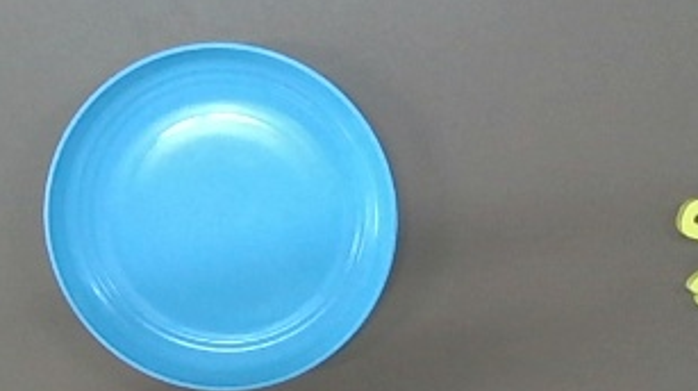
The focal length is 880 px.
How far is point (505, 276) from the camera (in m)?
0.524
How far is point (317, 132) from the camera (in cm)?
50.0
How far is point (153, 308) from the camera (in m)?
0.521
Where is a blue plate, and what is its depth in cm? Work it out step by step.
Position in the image: (221, 210)
Opposite edges: (65, 139), (378, 296)
Span in the image = √((378 - 65)² + (296 - 139)²) = 350 px
True span ≈ 19.6 cm
Distance = focal length · true span / span in the image = 880 · 19.6 / 350 = 49.3 cm
